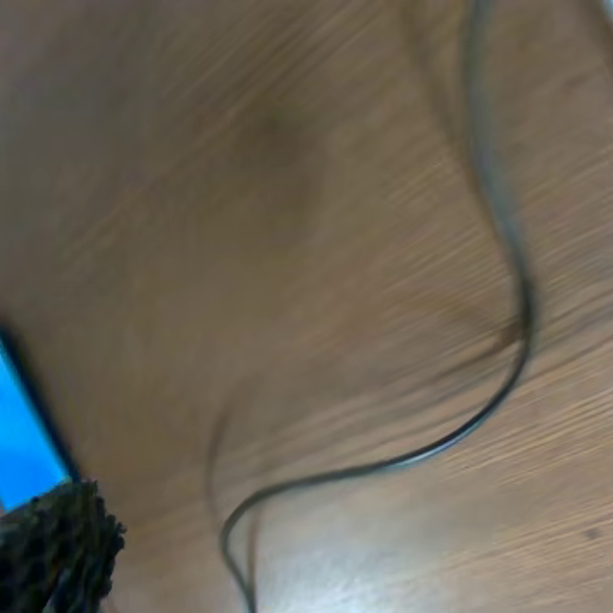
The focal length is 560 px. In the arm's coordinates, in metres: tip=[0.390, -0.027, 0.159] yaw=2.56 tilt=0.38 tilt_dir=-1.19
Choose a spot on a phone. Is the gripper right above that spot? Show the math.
Phone: at (0, 422)
Where the gripper would land: (495, 311)
Gap right in the picture ≈ -0.306 m
Gap up in the picture ≈ -0.096 m
Picture right, in the arm's axes = (cos(yaw), sin(yaw)) = (cos(2.56), sin(2.56)) = (-0.836, 0.549)
Picture up, in the arm's axes = (-sin(yaw), cos(yaw)) = (-0.549, -0.836)
Move = gap right × picture right + gap up × picture up = -0.306 × (-0.836, 0.549) + (-0.096) × (-0.549, -0.836) = (0.309, -0.088) m
Target = tip + move = (0.390, -0.027) + (0.309, -0.088) = (0.699, -0.115) m
Length of the move = √(0.309² + (-0.088)²) = 0.321 m
Lined up (within 0.02 m)? 0.321 ≥ 0.02, so no
